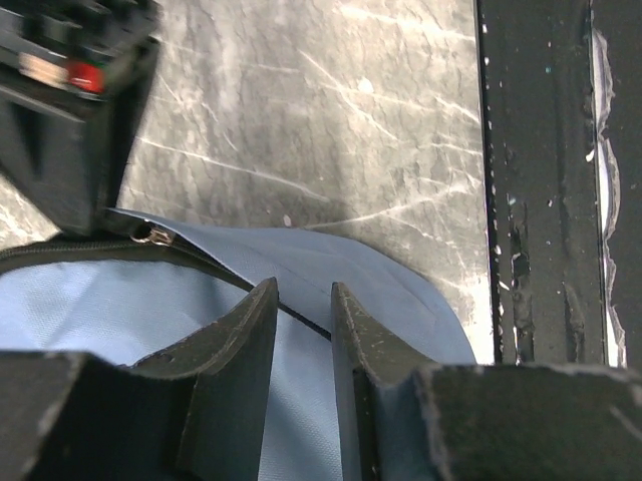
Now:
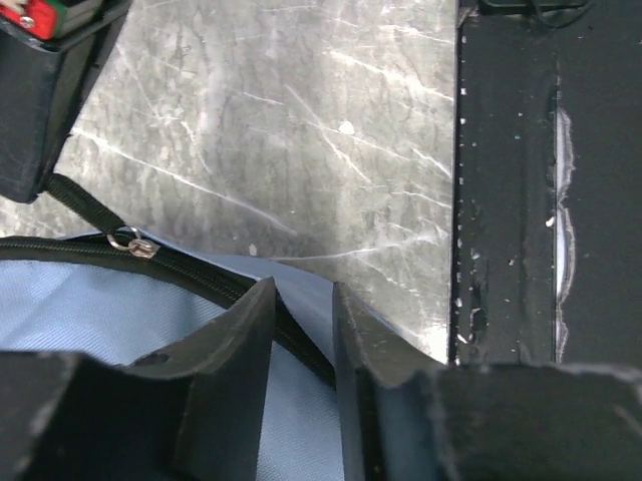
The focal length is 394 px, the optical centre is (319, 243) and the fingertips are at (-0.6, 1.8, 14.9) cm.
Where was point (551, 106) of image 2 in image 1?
[584, 29]
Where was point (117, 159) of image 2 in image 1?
[148, 149]
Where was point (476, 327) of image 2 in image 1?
[518, 272]
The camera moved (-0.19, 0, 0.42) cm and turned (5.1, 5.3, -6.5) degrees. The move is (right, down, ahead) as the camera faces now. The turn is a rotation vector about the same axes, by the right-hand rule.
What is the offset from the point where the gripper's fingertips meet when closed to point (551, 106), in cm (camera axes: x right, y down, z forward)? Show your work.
In image 1: (584, 29)
Lens distortion: small
With the camera's turn undone = (584, 29) rotated by (-5.1, -5.3, 6.5) degrees = (543, 109)
Shift in x = 543 − 551 = -8 px, too small to triangulate
Depth ≈ 25.7 cm
Right of the camera ≈ 15.3 cm
Down from the camera ≈ -9.0 cm
From the fingertips = (right, down, depth) − fingertips = (15.3, -9.0, 25.7) − (-0.6, 1.8, 14.9) = (15.9, -10.8, 10.8) cm
If I closed now, would that point be between the fingertips? no
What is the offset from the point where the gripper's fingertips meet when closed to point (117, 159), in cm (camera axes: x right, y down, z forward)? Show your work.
In image 1: (148, 149)
Lens distortion: small
With the camera's turn undone = (148, 149) rotated by (-5.1, -5.3, 6.5) degrees = (117, 161)
Shift in y = 161 − 159 = 2 px, too small to triangulate
Depth ≈ 29.0 cm
Right of the camera = (x − centre x) × depth ÷ focal length = (117 − 319) × 29.0 ÷ 394 = -14.9 cm
Down from the camera = (y − centre y) × depth ÷ focal length = (159 − 243) × 29.0 ÷ 394 = -6.2 cm
From the fingertips = (right, down, depth) − fingertips = (-14.9, -6.2, 29.0) − (-0.6, 1.8, 14.9) = (-14.3, -8.0, 14.1) cm
If I closed now, would that point be between the fingertips? no
